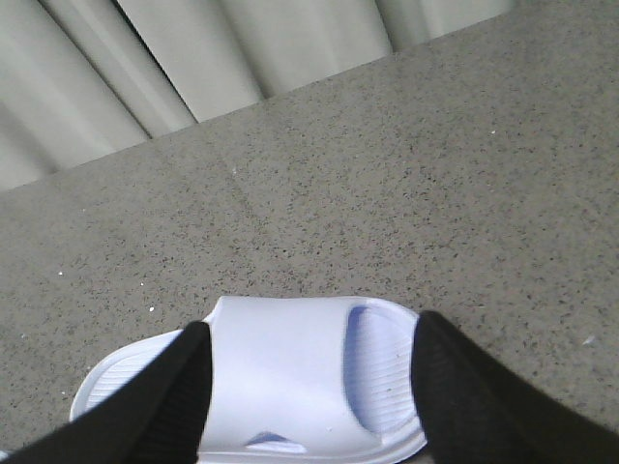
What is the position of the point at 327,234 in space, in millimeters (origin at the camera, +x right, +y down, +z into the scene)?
(11, 10, 376)

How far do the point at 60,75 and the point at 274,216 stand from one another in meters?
0.369

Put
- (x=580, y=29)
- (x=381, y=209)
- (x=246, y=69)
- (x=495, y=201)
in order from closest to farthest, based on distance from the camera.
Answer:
(x=495, y=201) → (x=381, y=209) → (x=580, y=29) → (x=246, y=69)

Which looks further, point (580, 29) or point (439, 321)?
point (580, 29)

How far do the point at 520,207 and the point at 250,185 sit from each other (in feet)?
0.838

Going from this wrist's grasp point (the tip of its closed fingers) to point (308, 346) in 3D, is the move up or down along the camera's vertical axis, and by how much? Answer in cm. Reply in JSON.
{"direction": "down", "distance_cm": 3.4}

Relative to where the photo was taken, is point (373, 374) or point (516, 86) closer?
point (373, 374)

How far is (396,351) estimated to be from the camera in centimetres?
26.1

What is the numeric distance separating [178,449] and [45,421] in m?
0.333

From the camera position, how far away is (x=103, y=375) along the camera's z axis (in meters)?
0.326

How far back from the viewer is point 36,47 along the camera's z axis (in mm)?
565

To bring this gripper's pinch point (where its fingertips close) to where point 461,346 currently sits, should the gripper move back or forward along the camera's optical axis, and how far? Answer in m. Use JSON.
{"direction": "back", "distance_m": 0.023}

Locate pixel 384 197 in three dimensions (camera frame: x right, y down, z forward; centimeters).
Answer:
(5.7, -2.0, 38.1)

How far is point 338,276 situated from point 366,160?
132 millimetres

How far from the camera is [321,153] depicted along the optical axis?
1.522 feet

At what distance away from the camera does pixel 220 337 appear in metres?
0.262

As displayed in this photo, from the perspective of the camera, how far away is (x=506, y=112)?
398 mm

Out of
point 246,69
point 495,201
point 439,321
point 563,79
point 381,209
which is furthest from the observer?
point 246,69

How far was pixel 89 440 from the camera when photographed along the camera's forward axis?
6.8cm

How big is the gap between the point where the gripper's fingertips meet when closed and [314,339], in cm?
14.1

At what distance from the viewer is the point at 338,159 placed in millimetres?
445

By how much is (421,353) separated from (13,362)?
0.432 meters

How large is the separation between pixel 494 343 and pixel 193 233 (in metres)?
0.290

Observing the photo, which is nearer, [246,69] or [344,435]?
[344,435]

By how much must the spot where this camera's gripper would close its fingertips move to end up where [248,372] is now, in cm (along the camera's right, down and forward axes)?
(-3.4, 4.6, 12.8)

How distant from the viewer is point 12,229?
0.617 m

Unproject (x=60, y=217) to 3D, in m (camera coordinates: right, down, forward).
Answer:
(-0.310, -0.005, 0.586)
